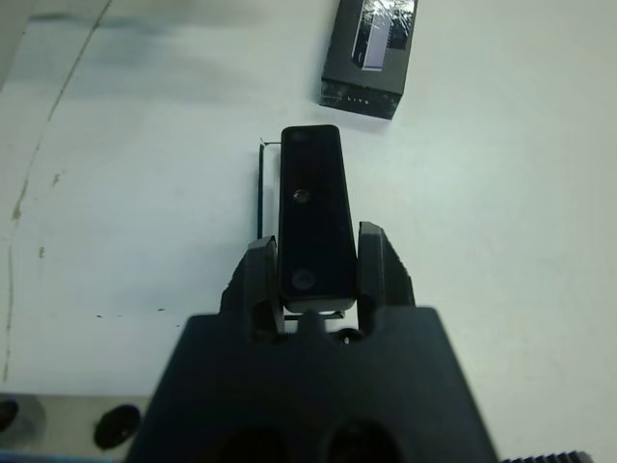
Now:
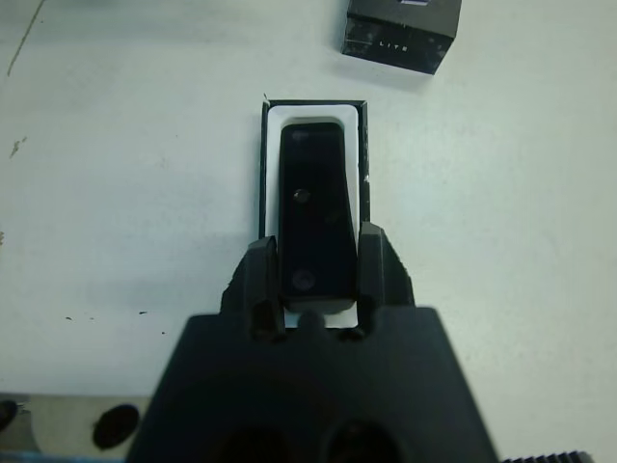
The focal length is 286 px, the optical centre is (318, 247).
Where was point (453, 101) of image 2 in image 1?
[407, 140]
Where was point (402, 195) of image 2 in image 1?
[369, 212]
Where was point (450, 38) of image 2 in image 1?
[399, 94]
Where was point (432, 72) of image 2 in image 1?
[390, 118]
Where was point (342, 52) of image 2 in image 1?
[320, 104]
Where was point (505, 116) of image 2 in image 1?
[449, 150]
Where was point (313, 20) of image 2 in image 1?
[297, 81]
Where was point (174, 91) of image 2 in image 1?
[188, 135]
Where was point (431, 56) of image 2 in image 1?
[387, 107]
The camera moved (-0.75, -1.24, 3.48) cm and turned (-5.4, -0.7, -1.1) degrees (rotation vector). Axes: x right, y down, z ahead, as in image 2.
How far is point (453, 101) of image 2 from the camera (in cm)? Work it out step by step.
Same point in image 1: (407, 140)
Lens distortion: small
With the camera's turn undone = (407, 140) rotated by (5.4, 0.7, 1.1) degrees = (417, 109)
Disparity in x = 417 − 453 = -36 px
Pixels from centre = 417 − 318 = 99 px
Depth = (focal length × move right − pixels from centre × move ahead) / disparity = (286 × (-0.75) − 99 × 3.48) / (-36) = (-214.5 − 344.52) / (-36) = -559.02 / (-36) = 15.5 cm
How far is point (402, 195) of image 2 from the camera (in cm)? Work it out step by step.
Same point in image 1: (369, 212)
Lens distortion: small
With the camera's turn undone = (369, 212) rotated by (5.4, 0.7, 1.1) degrees = (374, 185)
Disparity in x = 374 − 402 = -28 px
Pixels from centre = 374 − 318 = 56 px
Depth = (focal length × move right − pixels from centre × move ahead) / disparity = (286 × (-0.75) − 56 × 3.48) / (-28) = (-214.5 − 194.88) / (-28) = -409.38 / (-28) = 14.6 cm
